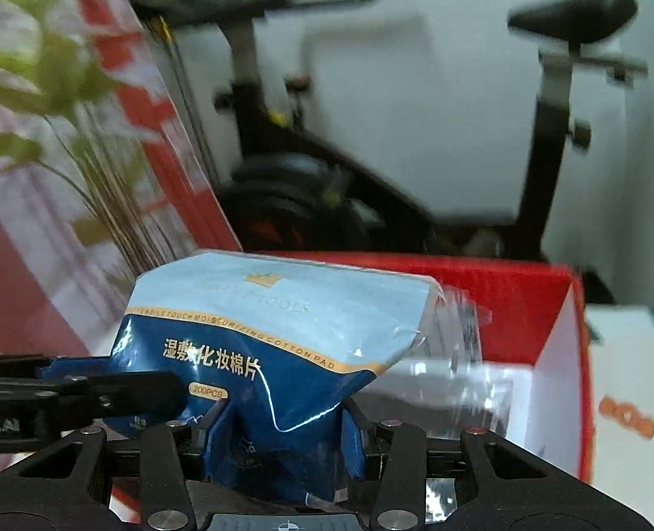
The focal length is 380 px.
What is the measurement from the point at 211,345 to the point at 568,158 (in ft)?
3.234

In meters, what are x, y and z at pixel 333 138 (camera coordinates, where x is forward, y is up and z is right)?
(1.038, 0.350, 0.022)

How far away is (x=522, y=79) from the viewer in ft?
2.469

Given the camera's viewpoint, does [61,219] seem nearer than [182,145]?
Yes

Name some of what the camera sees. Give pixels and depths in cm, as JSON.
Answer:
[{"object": "green plant", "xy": [57, 105], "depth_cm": 44.1}, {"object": "box", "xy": [558, 326], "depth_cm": 23.7}]

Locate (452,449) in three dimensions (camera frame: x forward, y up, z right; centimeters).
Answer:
(8.4, -4.3, 3.2)

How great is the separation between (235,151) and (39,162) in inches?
27.46

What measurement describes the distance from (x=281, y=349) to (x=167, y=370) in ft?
0.166

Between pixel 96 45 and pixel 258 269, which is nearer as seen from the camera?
pixel 258 269

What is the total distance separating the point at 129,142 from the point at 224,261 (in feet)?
1.650

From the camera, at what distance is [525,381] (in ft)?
0.867

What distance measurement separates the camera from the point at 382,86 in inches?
35.48

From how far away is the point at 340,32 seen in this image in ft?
2.800

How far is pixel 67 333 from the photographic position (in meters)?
0.470

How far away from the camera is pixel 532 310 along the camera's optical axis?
25.1 cm

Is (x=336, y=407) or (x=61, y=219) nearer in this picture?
(x=336, y=407)

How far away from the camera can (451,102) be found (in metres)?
0.858

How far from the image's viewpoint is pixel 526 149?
0.843 metres
